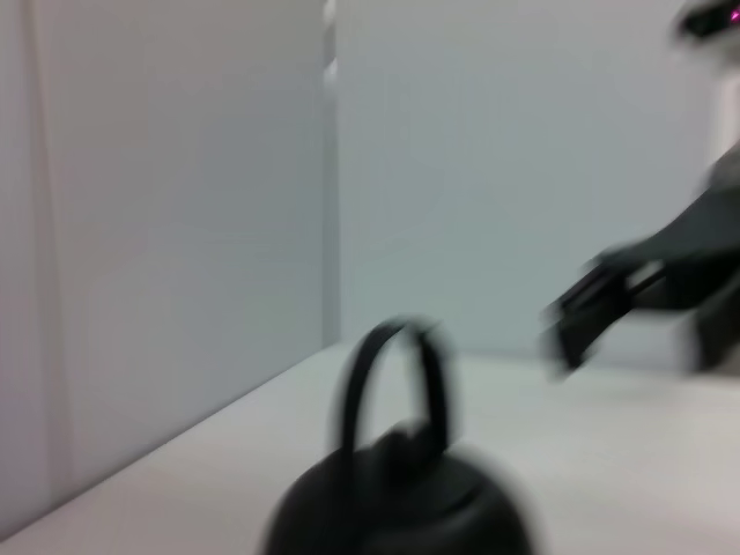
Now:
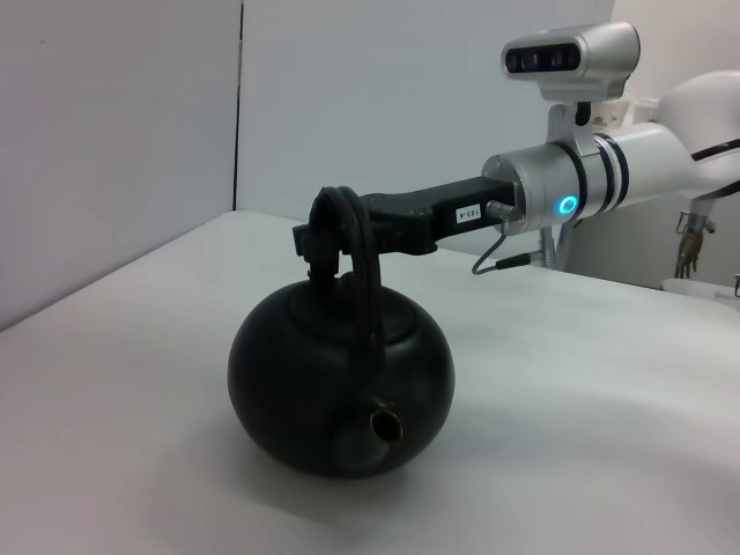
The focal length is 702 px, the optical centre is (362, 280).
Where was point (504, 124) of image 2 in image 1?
[607, 222]
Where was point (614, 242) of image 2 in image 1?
out of view
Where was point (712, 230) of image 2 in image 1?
out of view
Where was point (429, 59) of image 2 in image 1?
[515, 167]
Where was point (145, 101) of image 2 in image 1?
[229, 242]
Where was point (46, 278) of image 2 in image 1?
[134, 428]
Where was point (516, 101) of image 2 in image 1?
[616, 196]
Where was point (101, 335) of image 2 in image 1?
[185, 486]
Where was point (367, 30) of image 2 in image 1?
[446, 149]
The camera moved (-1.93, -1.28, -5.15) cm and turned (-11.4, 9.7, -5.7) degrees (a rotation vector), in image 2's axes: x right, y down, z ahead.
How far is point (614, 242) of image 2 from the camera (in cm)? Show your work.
Same point in image 1: out of view, so can't triangulate
Depth by eye ≈ 236.4 cm
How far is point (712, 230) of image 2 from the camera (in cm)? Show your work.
Same point in image 1: out of view, so can't triangulate
Depth by eye ≈ 226.0 cm
